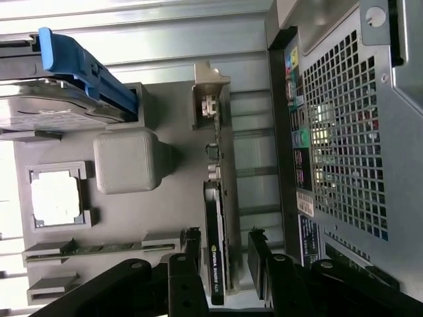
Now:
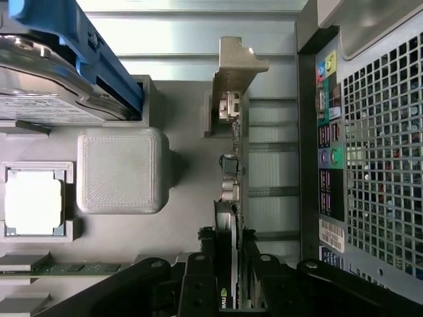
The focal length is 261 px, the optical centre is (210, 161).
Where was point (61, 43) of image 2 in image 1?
[74, 78]
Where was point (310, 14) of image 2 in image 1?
[274, 15]
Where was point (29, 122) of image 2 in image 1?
[44, 131]
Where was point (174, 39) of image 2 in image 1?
[160, 46]
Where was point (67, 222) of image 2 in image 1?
[85, 211]
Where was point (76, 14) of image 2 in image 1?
[83, 56]
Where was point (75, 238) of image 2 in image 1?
[93, 225]
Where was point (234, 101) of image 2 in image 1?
[212, 102]
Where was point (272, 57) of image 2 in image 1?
[248, 54]
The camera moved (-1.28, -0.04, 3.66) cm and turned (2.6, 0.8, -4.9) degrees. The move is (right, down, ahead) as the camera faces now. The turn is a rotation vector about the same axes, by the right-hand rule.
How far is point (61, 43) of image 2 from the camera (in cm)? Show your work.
Same point in image 1: (74, 78)
Lens distortion: small
Without the rotation = (74, 78) rotated by (-2.6, -0.8, 4.9) degrees = (78, 79)
Parallax in y = 79 - 43 = 36 px
Pixels from centre = 79 - 161 = -82 px
Depth = (focal length * move down - pixels from centre * move ahead) / parallax = (261 * (-0.04) - (-82) * 3.66) / 36 = (-10.44 - (-300.12)) / 36 = 289.68 / 36 = 8.0 cm
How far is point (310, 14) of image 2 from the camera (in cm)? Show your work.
Same point in image 1: (274, 15)
Lens distortion: small
Without the rotation = (274, 15) rotated by (-2.6, -0.8, 4.9) degrees = (280, 36)
Parallax in x = 280 - 310 = -30 px
Pixels from centre = 280 - 210 = 70 px
Depth = (focal length * move right - pixels from centre * move ahead) / parallax = (261 * (-1.28) - 70 * 3.66) / (-30) = (-334.08 - 256.2) / (-30) = -590.28 / (-30) = 19.7 cm
